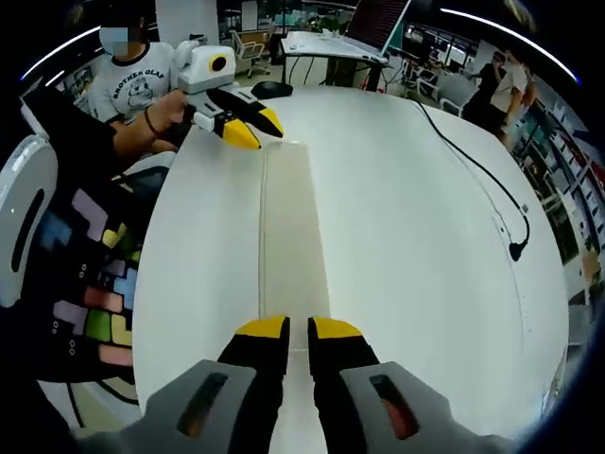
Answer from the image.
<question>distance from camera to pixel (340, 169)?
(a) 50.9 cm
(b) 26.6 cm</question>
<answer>b</answer>
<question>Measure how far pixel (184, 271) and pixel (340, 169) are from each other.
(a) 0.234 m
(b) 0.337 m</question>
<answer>a</answer>
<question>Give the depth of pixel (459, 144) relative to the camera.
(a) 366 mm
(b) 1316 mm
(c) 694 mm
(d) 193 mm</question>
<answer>a</answer>
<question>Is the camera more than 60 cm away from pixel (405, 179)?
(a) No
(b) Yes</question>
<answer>a</answer>
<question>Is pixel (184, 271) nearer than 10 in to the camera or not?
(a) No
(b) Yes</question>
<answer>b</answer>
